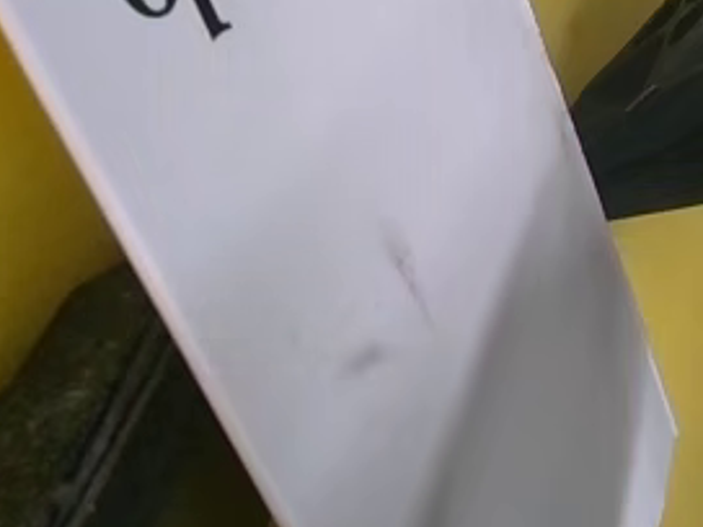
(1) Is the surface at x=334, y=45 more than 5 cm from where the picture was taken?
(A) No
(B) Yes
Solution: (B) Yes
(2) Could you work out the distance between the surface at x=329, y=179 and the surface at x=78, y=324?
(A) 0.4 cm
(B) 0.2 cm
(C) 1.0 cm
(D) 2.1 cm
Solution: (D) 2.1 cm
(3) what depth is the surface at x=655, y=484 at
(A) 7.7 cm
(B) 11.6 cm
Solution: (B) 11.6 cm
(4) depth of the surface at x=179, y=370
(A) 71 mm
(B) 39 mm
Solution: (A) 71 mm
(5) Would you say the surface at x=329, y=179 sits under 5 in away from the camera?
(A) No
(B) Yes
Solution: (B) Yes
